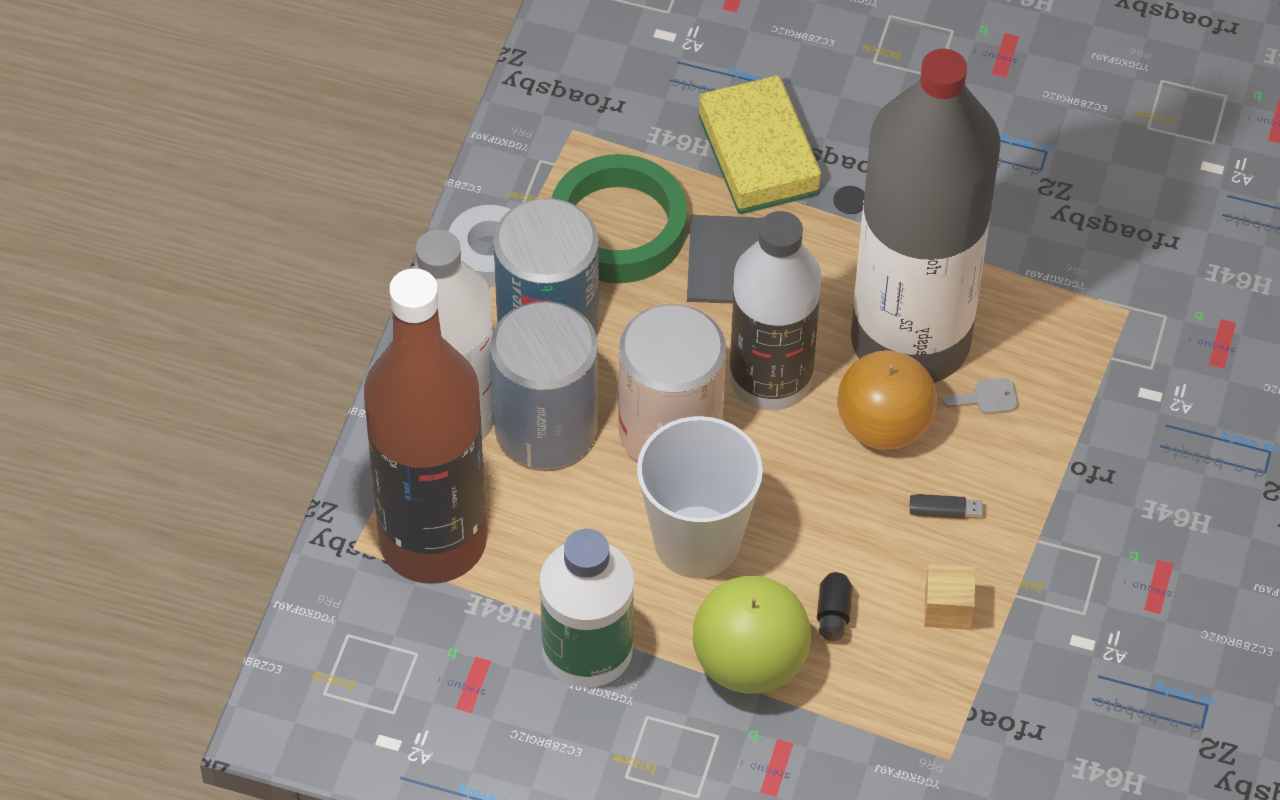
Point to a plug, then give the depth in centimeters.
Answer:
(834, 605), 245.8 centimeters

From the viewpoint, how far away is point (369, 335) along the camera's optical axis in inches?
139.06

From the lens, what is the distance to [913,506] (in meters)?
2.519

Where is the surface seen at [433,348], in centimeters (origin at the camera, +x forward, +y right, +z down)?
(230.0, -13.3, -3.3)

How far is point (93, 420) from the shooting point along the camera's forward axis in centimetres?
347.4

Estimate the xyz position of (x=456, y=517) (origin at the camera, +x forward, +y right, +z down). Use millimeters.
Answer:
(2431, -125, 80)

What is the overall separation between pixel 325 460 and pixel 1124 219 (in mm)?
1041

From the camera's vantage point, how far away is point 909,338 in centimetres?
253.8

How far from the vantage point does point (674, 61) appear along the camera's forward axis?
275.3 centimetres

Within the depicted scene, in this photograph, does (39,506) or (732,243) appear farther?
(39,506)

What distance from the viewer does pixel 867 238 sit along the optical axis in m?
2.484

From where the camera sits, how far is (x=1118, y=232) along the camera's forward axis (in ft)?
8.745

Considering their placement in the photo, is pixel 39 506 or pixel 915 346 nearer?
pixel 915 346

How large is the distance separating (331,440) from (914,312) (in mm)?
1076

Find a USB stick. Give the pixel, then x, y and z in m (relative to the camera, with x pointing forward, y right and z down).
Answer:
[944, 506], at (2.519, 0.214, 0.075)

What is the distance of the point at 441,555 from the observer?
2.463 metres

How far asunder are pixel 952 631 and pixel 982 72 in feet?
1.631

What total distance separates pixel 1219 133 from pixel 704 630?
0.618 m
